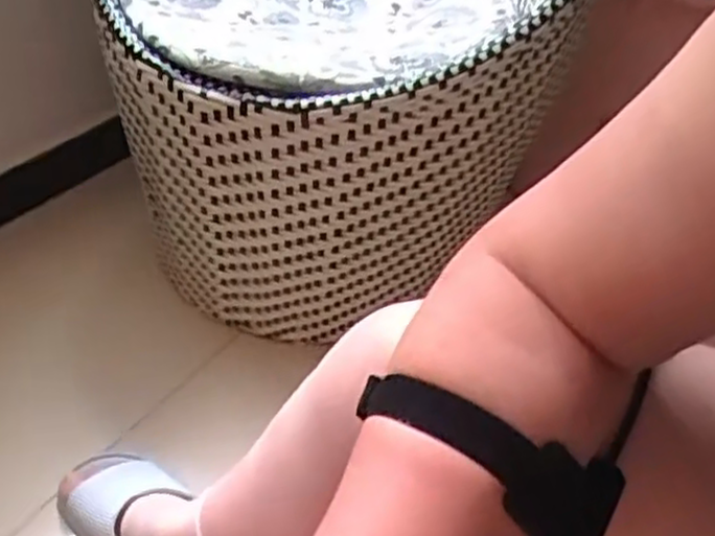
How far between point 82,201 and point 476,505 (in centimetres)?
115.3

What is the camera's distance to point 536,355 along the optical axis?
324 millimetres

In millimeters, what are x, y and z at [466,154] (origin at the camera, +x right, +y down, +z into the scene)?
(116, -122, 838)

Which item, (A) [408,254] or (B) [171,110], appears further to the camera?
(A) [408,254]

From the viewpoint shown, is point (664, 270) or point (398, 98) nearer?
point (664, 270)

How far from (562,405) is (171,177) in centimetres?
66.0

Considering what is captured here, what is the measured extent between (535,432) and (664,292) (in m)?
0.076

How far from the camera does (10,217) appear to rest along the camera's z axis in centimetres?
122.6

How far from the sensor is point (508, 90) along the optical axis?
79.6 centimetres

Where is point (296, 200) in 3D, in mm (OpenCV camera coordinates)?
(-67, -74, 836)

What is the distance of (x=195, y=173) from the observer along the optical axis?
855 millimetres

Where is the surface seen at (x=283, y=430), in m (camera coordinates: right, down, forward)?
(-0.052, 0.113, 0.538)

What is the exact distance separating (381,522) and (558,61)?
0.658 meters

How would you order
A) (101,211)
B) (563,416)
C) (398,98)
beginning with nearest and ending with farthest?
(563,416)
(398,98)
(101,211)

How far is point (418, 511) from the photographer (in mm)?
299

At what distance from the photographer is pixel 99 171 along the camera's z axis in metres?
1.291

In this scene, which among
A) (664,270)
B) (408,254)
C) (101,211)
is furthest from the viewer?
(101,211)

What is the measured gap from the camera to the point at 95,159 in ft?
4.150

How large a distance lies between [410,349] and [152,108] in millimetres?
588

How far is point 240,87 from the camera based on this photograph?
2.472ft

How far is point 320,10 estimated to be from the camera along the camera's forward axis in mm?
992

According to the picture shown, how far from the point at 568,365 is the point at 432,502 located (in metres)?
0.080

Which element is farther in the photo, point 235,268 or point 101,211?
point 101,211
